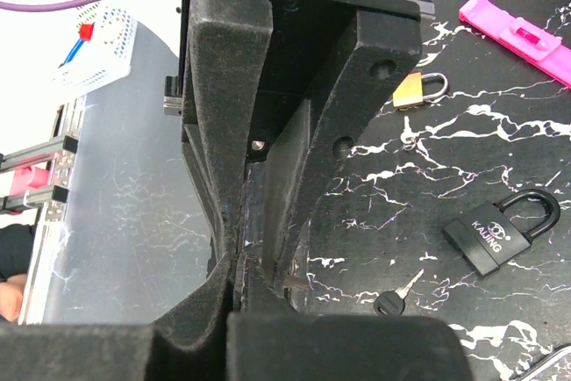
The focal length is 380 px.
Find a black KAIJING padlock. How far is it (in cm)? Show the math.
Location: (483, 234)
Endpoints: (463, 253), (550, 194)
Span in the image = sqrt((550 - 463)^2 + (253 - 194)^2) = 105 px
Actual span ≈ 8.8 cm
Distance = focal length * actual span / span in the image = 380 * 8.8 / 105 = 31.8 cm
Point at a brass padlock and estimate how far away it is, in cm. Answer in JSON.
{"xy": [409, 97], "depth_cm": 41.8}
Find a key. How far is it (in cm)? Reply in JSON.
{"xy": [390, 300], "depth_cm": 38.3}
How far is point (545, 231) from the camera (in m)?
0.322
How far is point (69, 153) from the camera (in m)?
0.785
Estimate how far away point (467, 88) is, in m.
0.398
